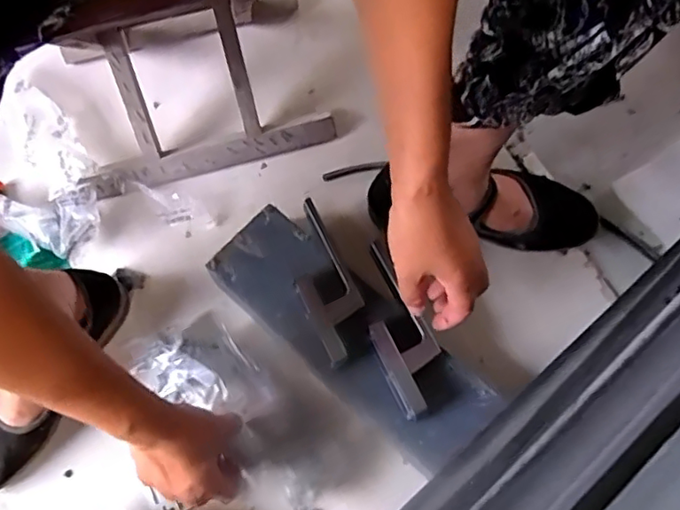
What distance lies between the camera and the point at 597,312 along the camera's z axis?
65.9 cm

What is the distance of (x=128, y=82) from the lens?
671mm

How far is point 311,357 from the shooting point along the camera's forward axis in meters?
0.587

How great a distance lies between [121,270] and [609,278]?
21.87 inches

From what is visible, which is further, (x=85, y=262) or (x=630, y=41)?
(x=85, y=262)

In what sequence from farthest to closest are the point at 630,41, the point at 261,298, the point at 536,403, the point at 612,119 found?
the point at 612,119 → the point at 261,298 → the point at 536,403 → the point at 630,41

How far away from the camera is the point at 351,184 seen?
0.705m

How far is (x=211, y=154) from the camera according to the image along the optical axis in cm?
72.5

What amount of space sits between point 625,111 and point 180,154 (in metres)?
0.561

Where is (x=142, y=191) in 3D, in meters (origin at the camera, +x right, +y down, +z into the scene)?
(-0.237, -0.075, 0.714)

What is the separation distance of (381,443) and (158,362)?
0.814ft

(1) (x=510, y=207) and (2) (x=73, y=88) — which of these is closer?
(1) (x=510, y=207)

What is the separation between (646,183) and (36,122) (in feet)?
2.391

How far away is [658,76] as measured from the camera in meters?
0.781

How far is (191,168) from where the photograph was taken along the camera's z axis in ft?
2.372

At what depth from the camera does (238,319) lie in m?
0.669

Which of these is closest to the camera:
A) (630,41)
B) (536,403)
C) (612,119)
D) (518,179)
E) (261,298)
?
(630,41)

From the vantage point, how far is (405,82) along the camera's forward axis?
15.46 inches

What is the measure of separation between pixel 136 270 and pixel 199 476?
0.287m

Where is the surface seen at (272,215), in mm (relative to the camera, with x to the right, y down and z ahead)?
(-73, -41, 647)

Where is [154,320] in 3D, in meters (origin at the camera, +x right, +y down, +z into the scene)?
(-0.212, 0.076, 0.674)

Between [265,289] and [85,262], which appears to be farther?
[85,262]

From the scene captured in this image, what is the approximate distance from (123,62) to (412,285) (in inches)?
16.64
